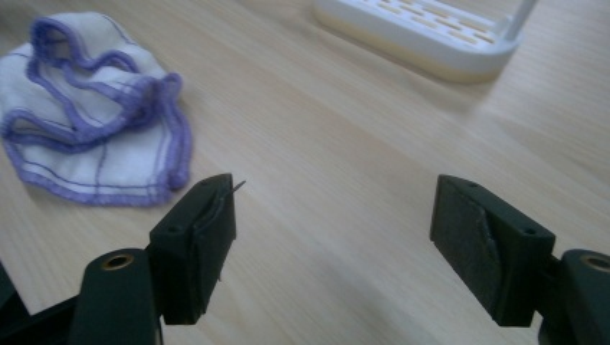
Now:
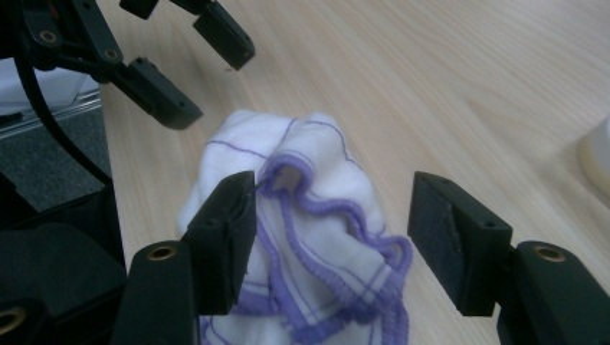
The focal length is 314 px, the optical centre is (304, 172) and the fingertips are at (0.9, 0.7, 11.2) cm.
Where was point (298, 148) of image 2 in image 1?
[58, 19]
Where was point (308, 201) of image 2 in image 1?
[84, 61]
